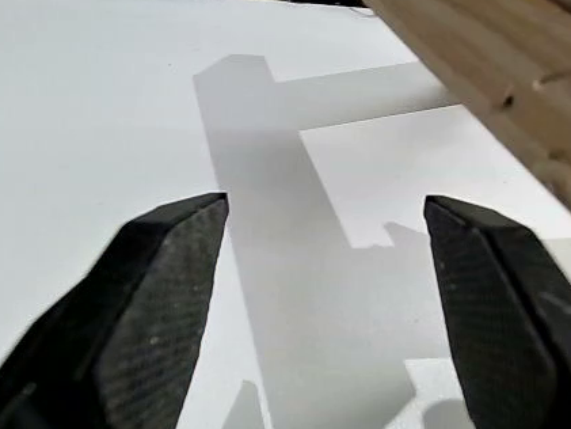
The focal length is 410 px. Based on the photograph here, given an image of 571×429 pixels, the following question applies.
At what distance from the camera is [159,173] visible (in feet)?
0.777

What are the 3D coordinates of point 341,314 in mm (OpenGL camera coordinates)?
(25, -44, -184)

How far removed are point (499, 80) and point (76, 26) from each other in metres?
0.323

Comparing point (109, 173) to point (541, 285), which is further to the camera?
point (109, 173)

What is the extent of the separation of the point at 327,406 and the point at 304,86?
22.7 centimetres

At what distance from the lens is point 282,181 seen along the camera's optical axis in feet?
0.796

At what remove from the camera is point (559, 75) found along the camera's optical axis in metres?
0.079

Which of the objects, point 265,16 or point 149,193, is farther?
point 265,16

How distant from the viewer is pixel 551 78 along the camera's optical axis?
3.18 inches

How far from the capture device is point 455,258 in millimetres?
82

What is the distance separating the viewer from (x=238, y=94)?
29.2 cm

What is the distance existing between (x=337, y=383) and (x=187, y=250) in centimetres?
11.1

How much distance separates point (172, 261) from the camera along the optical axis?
7.4cm

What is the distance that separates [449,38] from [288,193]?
0.140m

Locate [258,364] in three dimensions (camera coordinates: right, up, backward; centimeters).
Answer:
(-1.0, -5.9, -16.6)

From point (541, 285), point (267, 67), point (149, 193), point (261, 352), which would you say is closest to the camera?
point (541, 285)

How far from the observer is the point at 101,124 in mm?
257

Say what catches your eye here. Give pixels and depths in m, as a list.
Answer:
- seat board [545,33]: 0.083 m
